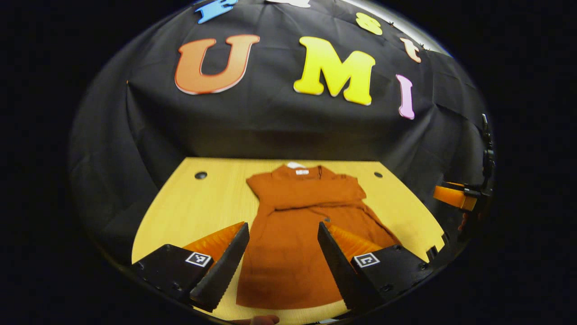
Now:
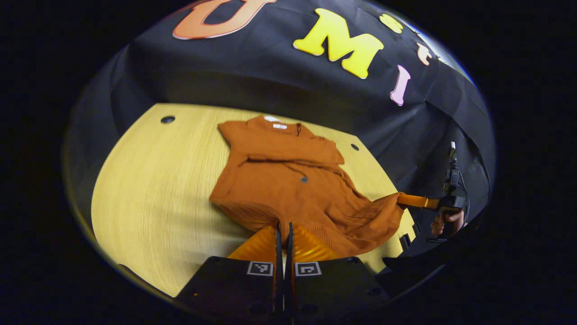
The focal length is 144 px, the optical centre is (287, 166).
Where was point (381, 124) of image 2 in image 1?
[399, 143]
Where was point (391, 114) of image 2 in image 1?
[407, 129]
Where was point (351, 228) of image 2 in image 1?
hidden
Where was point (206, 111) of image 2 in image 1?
[234, 165]
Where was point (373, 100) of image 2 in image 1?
[386, 123]
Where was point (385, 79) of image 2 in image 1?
[389, 97]
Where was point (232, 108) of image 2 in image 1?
[257, 159]
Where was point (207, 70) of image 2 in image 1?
[224, 128]
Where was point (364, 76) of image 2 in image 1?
[368, 101]
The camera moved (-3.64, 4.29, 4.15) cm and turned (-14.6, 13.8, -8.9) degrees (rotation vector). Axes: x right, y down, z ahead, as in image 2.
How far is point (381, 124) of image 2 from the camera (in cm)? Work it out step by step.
In image 1: (399, 143)
Lens distortion: too large to triangulate
Depth ≈ 65.4 cm
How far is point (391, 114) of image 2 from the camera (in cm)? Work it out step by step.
In image 1: (407, 129)
Lens distortion: too large to triangulate
Depth ≈ 58.4 cm
